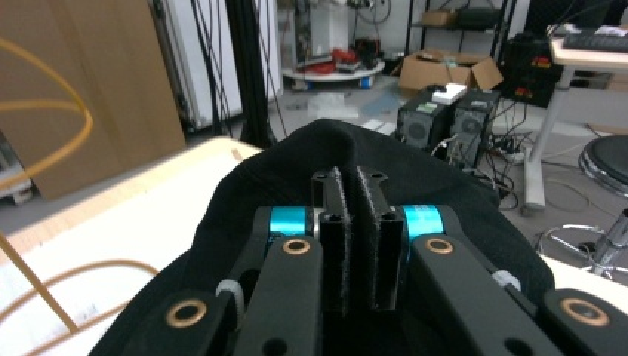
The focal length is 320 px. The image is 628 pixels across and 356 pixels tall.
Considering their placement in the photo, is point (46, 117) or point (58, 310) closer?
point (58, 310)

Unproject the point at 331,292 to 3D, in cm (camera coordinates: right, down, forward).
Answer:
(0.4, 2.9, 8.1)

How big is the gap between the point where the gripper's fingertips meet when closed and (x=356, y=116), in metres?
2.274

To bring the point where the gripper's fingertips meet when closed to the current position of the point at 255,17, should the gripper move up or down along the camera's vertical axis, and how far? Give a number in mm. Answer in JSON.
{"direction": "up", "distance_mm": 605}

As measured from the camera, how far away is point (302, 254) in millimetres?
67

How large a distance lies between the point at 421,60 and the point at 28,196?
259.0 cm

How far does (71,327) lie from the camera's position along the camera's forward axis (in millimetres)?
274

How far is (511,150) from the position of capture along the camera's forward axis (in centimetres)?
177.2

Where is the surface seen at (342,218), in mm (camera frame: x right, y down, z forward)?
(7, 10, 81)

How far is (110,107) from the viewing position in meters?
1.583

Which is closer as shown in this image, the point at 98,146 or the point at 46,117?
the point at 46,117

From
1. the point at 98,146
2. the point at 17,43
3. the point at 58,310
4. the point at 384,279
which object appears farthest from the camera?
the point at 98,146

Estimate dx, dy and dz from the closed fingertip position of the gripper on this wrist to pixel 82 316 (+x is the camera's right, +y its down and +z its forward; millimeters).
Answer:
(-220, 120, 179)

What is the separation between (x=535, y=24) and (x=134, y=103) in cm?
273.6

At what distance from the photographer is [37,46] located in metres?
1.319

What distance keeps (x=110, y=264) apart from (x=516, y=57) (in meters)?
2.776

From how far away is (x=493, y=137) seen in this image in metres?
1.827

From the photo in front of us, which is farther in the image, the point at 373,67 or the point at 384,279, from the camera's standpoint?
the point at 373,67

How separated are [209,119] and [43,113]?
2.598 ft

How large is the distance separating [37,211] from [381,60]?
2787 mm

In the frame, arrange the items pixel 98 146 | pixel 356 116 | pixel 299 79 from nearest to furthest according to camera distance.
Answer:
pixel 98 146, pixel 356 116, pixel 299 79

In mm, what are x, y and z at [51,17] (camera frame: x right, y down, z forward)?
(-1079, -657, 1312)

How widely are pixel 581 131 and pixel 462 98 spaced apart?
1.074 metres

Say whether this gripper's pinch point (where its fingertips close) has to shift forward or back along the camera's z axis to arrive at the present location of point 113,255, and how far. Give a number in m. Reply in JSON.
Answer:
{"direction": "forward", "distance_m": 0.241}

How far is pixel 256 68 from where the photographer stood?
129.2cm

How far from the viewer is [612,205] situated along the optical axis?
1.418m

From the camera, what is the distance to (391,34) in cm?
313.8
